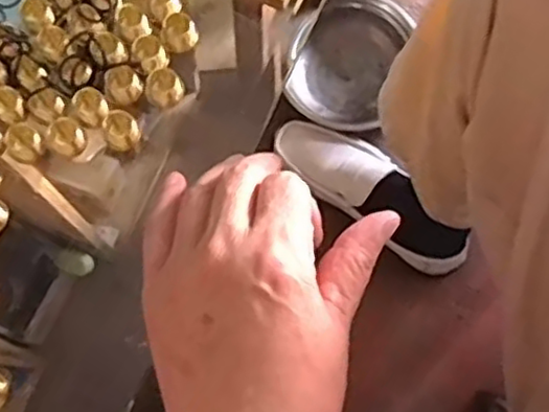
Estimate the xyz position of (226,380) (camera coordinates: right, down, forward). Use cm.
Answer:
(-1.9, 6.7, 27.6)

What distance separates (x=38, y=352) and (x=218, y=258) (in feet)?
2.00

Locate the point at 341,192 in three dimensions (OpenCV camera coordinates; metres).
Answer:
(0.078, -0.015, 0.834)

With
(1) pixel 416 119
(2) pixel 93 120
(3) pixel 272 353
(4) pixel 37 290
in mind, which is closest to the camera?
(3) pixel 272 353

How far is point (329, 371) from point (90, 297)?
0.62 meters

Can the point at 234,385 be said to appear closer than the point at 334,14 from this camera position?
Yes

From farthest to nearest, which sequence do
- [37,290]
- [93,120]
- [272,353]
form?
[37,290] > [93,120] > [272,353]

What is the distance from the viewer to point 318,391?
279 mm

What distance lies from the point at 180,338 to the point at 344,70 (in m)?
0.70

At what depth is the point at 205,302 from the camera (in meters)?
0.28

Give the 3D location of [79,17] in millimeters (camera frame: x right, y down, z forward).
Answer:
(-110, -107, 399)

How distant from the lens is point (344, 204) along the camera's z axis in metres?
0.84

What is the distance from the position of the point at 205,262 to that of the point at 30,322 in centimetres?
55.3

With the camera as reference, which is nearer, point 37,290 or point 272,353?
point 272,353

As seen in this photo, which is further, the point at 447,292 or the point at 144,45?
the point at 447,292

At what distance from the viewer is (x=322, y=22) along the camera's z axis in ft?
3.04

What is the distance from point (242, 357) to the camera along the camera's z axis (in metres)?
0.27

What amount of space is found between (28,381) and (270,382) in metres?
0.63

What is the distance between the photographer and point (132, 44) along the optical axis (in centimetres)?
40.5

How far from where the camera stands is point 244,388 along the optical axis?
273 millimetres

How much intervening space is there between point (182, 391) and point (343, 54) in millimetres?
715

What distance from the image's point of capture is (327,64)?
0.94m

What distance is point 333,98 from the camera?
93.7cm
